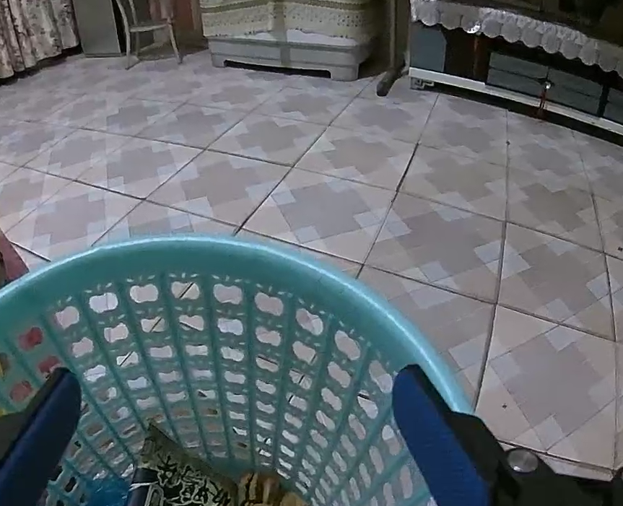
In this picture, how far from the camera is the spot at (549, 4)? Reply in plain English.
1.56 meters or so.
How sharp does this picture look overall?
Somewhat soft and grainy
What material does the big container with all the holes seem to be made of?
Plastic
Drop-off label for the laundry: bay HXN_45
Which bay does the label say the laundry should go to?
Bay HXN_45
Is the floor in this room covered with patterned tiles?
Yes, the floor has patterned tiles.
